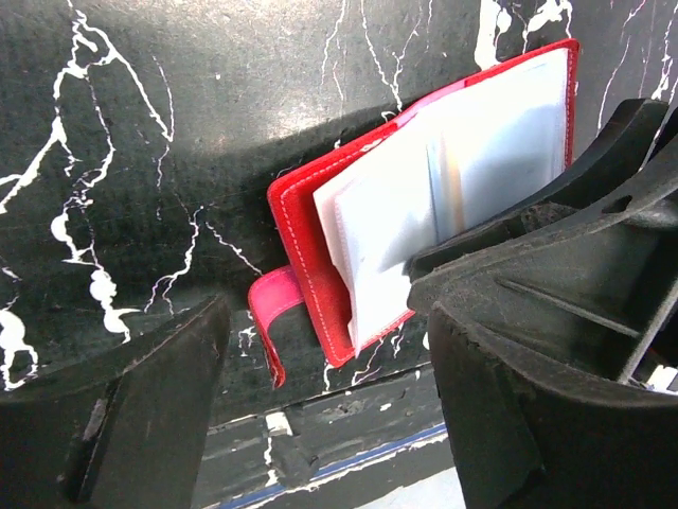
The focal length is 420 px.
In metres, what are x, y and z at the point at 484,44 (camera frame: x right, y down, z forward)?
(0.064, -0.090, 0.173)

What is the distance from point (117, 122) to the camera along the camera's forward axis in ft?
0.43

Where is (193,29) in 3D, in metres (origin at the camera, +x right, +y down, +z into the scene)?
(-0.043, -0.071, 0.128)

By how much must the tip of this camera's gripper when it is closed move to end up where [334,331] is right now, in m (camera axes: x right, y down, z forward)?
(0.003, 0.016, 0.045)

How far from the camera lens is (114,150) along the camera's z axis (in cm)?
13.5

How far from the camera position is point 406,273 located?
0.20 metres

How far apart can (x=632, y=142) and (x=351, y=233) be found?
119 mm

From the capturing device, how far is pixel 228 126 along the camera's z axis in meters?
0.15

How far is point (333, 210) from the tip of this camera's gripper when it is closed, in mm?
38

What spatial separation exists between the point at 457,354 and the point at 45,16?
0.483 ft

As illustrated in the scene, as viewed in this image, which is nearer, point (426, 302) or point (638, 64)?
point (426, 302)

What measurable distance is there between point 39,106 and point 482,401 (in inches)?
5.77

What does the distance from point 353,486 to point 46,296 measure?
0.23 metres

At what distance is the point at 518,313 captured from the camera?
0.16 meters

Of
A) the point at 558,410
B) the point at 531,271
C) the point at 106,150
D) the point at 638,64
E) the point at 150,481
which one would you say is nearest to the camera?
the point at 558,410

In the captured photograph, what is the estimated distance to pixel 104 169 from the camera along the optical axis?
13.6 centimetres

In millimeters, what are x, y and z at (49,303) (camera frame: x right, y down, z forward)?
(-102, 17, 148)

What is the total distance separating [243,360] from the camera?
19.6cm

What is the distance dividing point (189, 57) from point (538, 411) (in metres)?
0.14

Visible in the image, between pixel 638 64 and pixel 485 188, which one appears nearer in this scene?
pixel 485 188

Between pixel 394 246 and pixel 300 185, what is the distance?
5.3cm

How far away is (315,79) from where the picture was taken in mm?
151

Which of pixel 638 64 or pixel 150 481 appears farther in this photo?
pixel 638 64

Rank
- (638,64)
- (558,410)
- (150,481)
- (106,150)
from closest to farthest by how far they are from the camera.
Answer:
(558,410) < (150,481) < (106,150) < (638,64)

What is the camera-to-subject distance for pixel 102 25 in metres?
0.12

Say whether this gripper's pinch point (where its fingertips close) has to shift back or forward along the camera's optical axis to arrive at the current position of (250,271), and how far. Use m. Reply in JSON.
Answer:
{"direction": "forward", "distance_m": 0.027}

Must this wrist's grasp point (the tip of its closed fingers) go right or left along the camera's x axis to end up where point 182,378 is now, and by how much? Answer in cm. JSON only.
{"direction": "left", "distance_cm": 3.6}
